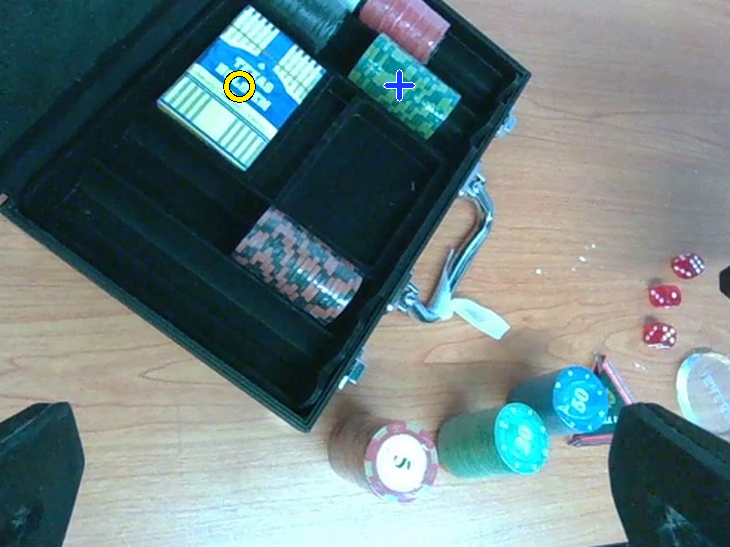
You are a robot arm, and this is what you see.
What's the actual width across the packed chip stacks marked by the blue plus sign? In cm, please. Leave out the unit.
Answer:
3.6
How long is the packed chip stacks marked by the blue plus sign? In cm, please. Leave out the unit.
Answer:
6.8
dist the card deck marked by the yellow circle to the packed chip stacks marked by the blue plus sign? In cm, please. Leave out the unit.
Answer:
10.1
